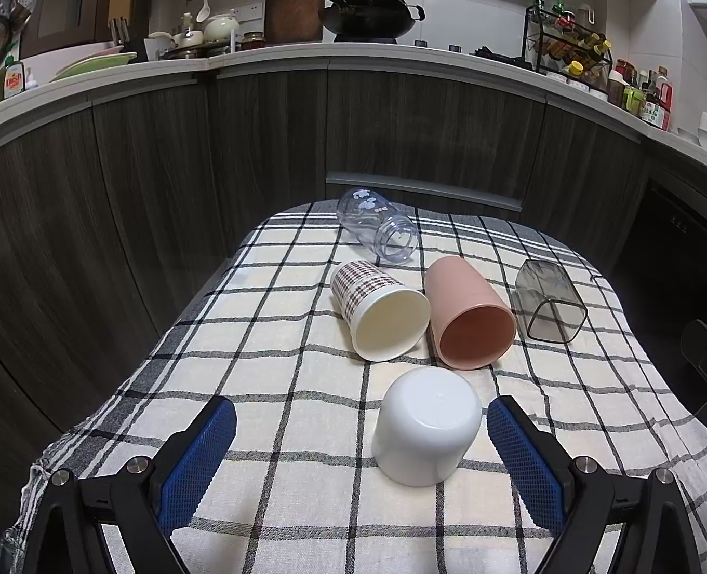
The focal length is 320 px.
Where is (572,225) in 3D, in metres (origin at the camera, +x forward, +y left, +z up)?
(0.831, -0.695, 0.210)

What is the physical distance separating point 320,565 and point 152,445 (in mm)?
147

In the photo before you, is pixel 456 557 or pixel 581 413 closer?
pixel 456 557

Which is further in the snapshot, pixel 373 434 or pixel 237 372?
pixel 237 372

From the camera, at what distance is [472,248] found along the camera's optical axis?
1.543 ft

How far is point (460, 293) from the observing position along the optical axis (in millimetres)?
268

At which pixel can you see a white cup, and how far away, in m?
(426,427), 0.161 m

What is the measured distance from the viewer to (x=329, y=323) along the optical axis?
12.67 inches

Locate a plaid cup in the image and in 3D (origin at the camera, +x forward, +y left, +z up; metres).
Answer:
[378,311], at (0.259, -0.021, -0.020)

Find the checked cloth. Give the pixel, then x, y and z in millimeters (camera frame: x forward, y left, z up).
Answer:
(272, 482), at (185, 57, -134)

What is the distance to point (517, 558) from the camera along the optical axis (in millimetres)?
134

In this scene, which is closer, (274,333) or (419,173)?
(274,333)

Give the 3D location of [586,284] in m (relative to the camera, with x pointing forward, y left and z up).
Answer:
(0.413, -0.373, 0.012)

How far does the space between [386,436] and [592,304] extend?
1.282 ft

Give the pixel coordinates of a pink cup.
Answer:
(467, 316)

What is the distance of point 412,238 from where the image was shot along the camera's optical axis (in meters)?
0.400

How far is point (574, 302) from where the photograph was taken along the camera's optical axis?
0.276 metres

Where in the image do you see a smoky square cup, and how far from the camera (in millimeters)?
(550, 300), 282 millimeters

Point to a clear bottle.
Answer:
[378,228]

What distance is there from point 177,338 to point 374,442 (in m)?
0.222

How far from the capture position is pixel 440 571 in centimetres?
13.5

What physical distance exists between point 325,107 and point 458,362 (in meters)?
0.786

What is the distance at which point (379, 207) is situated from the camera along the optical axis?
40.8 cm
